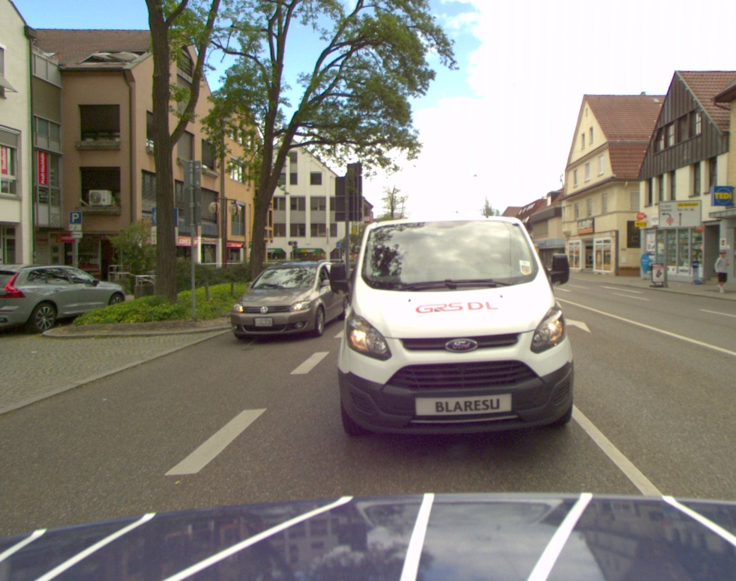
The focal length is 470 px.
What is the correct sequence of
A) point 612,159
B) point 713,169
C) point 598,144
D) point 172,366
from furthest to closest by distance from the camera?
point 598,144 → point 612,159 → point 713,169 → point 172,366

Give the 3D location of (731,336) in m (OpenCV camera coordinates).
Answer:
(6.94, 0.89, 8.02)

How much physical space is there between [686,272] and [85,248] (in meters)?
38.9

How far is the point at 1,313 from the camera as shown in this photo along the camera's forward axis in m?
11.8

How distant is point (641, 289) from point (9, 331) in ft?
78.3

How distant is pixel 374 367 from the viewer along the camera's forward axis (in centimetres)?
352

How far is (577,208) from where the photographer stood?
134 feet

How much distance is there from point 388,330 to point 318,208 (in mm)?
58279

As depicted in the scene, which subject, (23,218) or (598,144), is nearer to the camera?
(23,218)

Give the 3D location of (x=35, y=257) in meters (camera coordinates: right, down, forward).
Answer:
(-14.51, -1.60, 23.10)

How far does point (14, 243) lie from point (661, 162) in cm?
3274

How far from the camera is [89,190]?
2941cm

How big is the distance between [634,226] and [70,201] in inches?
1382

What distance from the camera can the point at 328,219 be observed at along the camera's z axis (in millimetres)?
60360

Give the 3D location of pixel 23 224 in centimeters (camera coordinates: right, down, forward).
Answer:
(-1474, -299, 2263)

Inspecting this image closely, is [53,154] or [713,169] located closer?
[713,169]

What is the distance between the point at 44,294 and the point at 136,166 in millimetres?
15386

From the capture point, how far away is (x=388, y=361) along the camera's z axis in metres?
3.32

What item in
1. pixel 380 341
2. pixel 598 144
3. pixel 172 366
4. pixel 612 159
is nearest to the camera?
pixel 380 341

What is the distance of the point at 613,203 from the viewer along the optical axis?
105ft

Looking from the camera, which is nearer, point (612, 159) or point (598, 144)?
point (612, 159)

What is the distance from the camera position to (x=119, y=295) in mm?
15581

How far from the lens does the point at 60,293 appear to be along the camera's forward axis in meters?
13.2
